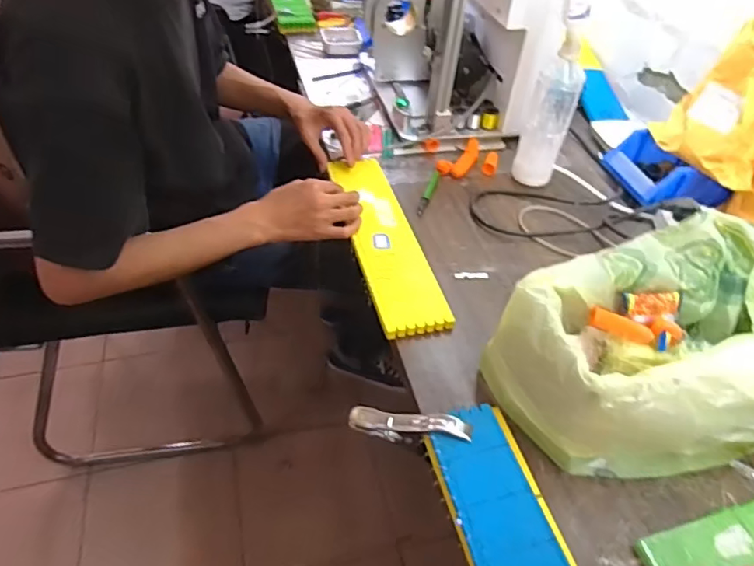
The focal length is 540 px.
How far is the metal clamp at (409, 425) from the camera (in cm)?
51.7
